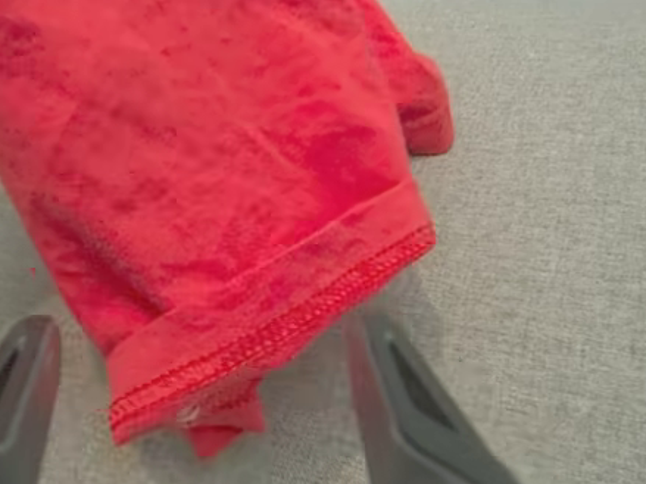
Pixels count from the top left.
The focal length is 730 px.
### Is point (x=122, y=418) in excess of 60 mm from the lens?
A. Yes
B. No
A. Yes

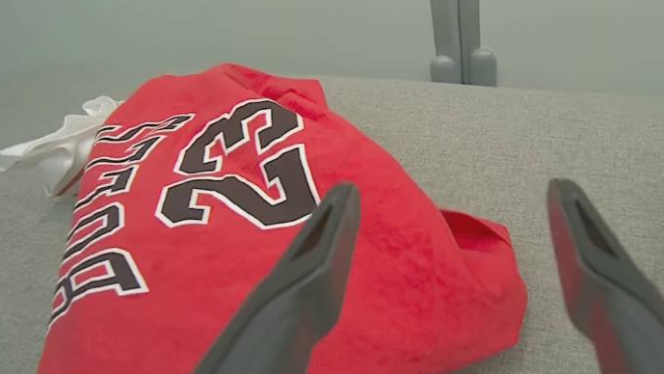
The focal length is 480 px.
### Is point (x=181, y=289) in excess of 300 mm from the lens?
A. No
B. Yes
A. No

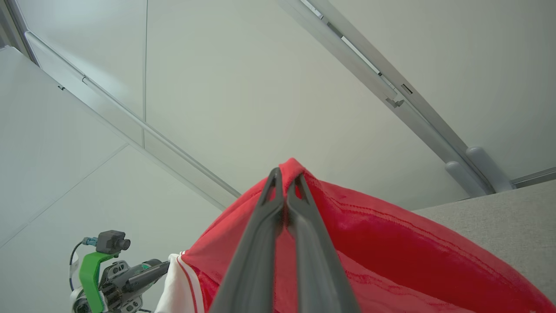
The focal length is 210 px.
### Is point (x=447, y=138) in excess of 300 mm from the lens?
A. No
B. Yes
B. Yes

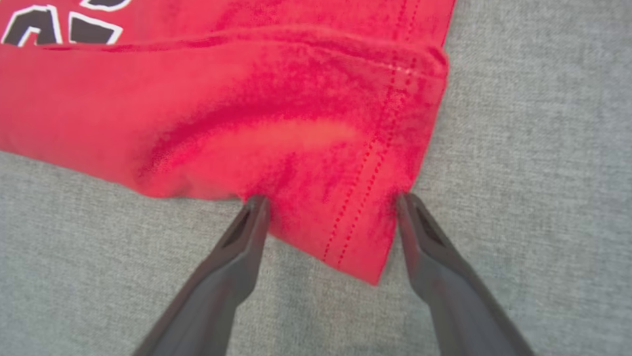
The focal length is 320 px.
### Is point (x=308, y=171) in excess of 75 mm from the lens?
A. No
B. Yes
B. Yes

